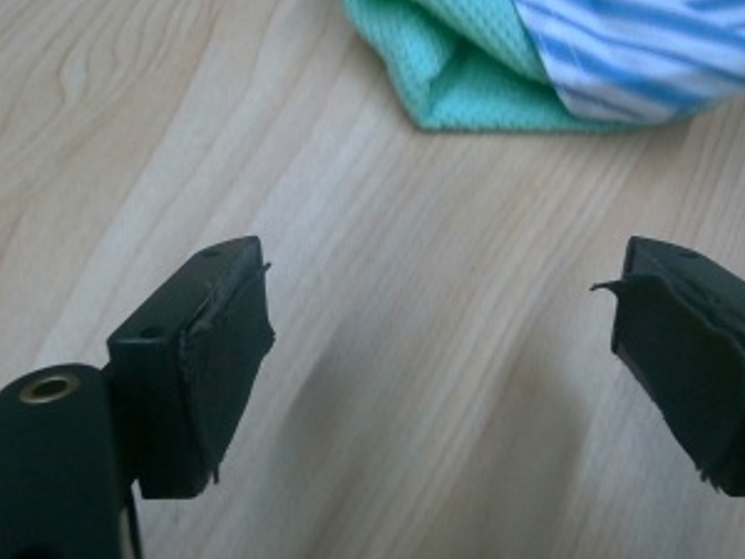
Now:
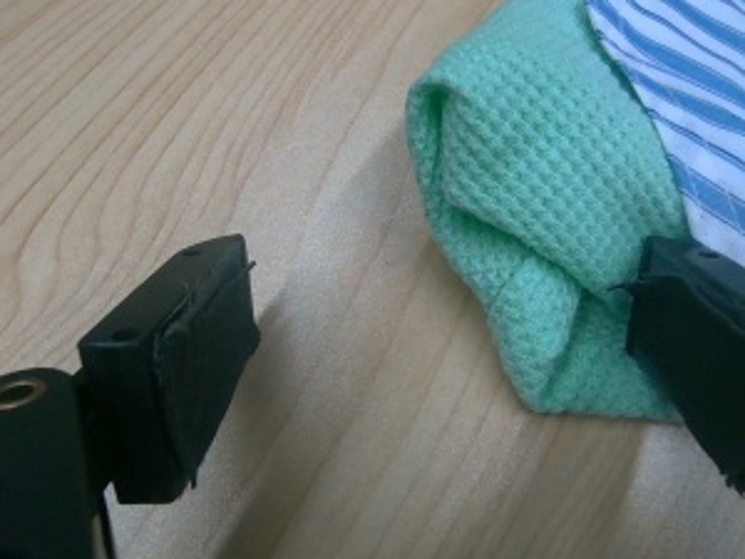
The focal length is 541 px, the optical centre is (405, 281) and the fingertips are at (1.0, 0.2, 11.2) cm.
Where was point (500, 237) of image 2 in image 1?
out of view
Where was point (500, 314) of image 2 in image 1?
[393, 57]
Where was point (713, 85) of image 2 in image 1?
out of view
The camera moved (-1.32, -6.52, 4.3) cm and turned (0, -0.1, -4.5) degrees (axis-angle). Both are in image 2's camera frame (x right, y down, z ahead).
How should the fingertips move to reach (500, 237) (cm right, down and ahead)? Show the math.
Match in image 1: out of view, so can't triangulate
Depth: about 10.2 cm
Right of the camera = (x - centre x) * depth / focal length = (500 - 405) * 10.2 / 541 = 1.8 cm
Down from the camera = (y - centre y) * depth / focal length = (237 - 281) * 10.2 / 541 = -0.8 cm
Offset = (right, down, depth) - fingertips = (1.8, -0.8, 10.2) - (1.0, 0.2, 11.2) = (0.8, -1.0, -1.0) cm
Between the fingers? maybe
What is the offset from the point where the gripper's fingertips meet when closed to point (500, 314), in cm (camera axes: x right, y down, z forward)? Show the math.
Match in image 1: (393, 57)
Lens distortion: small
With the camera's turn undone = (393, 57) rotated by (0, 0.1, 4.5) degrees = (412, 57)
Parallax in y = 57 - 314 = -257 px
Pixels from centre = 57 - 281 = -224 px
Depth = (focal length * move down - pixels from centre * move ahead) / parallax = (541 * (-6.52) - (-224) * 4.3) / (-257) = (-3527.32 - (-963.2)) / (-257) = -2564.12 / (-257) = 10.0 cm
Right of the camera = (x - centre x) * depth / focal length = (500 - 405) * 10.0 / 541 = 1.8 cm
Down from the camera = (y - centre y) * depth / focal length = (314 - 281) * 10.0 / 541 = 0.6 cm
Offset = (right, down, depth) - fingertips = (1.8, 0.6, 10.0) - (1.0, 0.2, 11.2) = (0.8, 0.4, -1.2) cm
Between the fingers? yes
